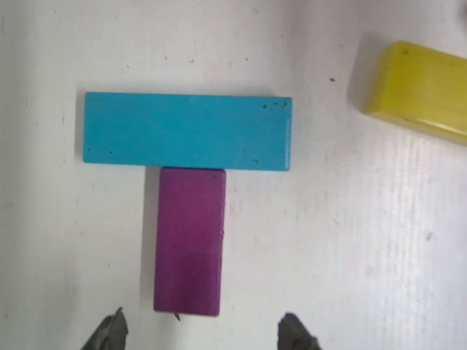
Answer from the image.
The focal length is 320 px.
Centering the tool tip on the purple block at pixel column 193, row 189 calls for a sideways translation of 0.4 centimetres left.
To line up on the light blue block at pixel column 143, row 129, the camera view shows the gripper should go up.
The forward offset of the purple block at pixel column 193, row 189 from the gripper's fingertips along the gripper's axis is 5.2 centimetres.
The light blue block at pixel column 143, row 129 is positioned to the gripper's left.
